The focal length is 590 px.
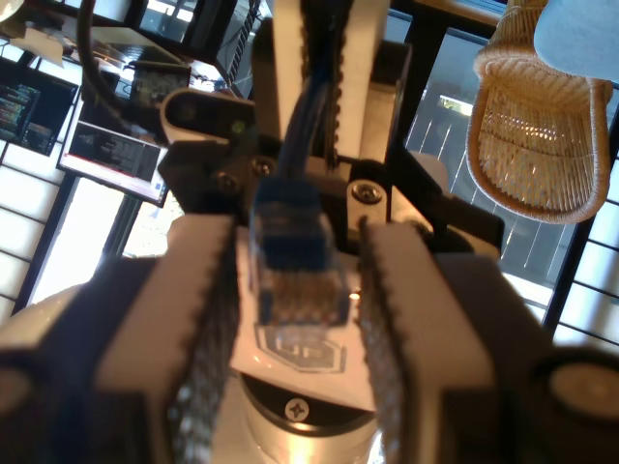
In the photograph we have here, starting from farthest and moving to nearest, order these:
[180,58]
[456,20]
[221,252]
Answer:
[456,20]
[180,58]
[221,252]

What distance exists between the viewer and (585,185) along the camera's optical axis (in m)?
1.944

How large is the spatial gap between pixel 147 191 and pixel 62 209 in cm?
37.5

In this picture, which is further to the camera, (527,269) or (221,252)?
(527,269)

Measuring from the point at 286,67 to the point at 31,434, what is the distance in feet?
0.362

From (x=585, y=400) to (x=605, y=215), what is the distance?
91.48 inches

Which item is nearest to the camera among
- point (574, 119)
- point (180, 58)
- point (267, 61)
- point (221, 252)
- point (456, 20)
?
point (221, 252)

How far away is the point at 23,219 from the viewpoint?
86.99 inches

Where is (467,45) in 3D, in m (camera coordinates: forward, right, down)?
(2.556, 0.690, -0.817)

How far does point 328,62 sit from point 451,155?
2529 millimetres

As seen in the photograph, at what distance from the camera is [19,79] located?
83.84 inches

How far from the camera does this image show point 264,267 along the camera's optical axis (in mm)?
110

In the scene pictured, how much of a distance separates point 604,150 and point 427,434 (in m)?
1.999

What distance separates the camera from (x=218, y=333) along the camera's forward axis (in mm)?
89

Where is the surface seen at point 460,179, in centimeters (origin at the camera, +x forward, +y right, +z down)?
(257.4, 66.9, -24.5)

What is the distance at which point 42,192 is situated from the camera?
7.264 feet

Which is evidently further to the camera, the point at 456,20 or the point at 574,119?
the point at 456,20

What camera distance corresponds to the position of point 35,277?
2.239 metres

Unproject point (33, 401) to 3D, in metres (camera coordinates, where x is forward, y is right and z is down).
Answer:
(0.064, -0.030, 0.018)

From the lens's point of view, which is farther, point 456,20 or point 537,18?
point 456,20

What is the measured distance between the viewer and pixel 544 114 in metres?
2.085

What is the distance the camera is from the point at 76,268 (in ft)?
7.497

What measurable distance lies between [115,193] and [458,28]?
1.562 meters
